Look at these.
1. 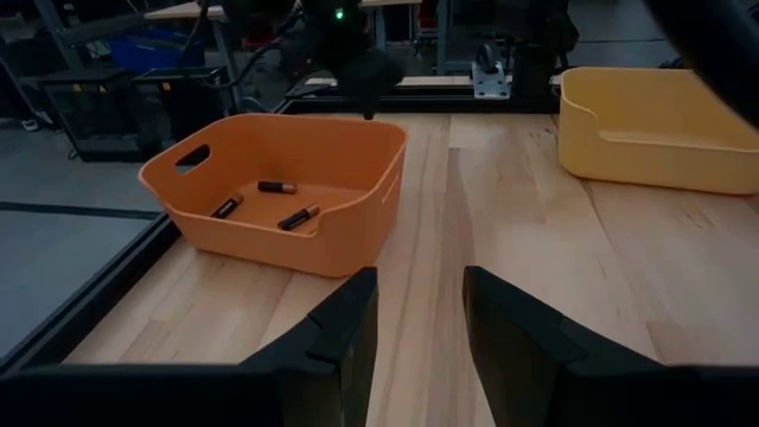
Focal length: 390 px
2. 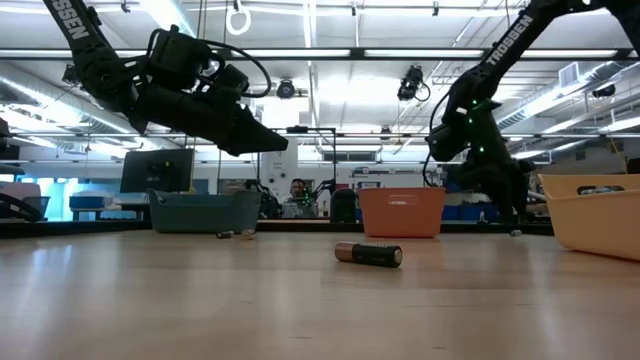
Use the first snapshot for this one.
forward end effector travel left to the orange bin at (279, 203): 27.9 cm
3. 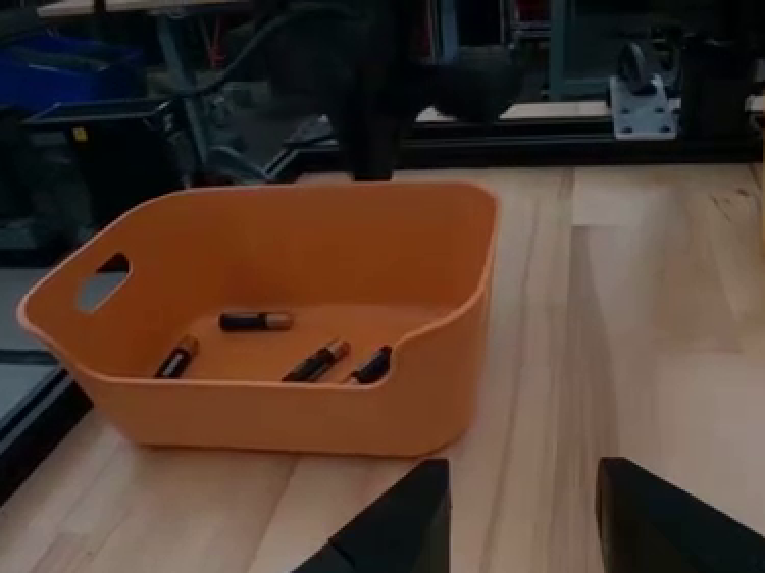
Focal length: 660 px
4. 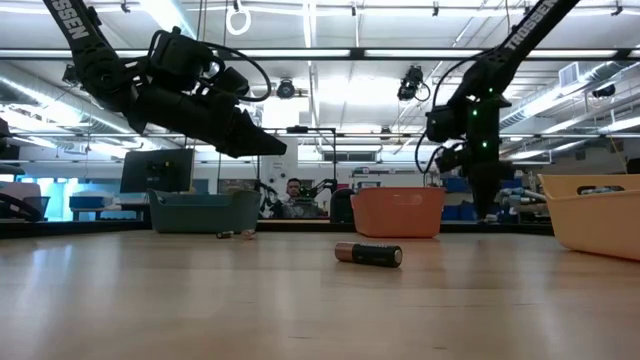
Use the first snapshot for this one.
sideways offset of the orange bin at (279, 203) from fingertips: Left 11.7 cm
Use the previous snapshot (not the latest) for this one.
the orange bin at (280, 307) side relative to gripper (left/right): Left
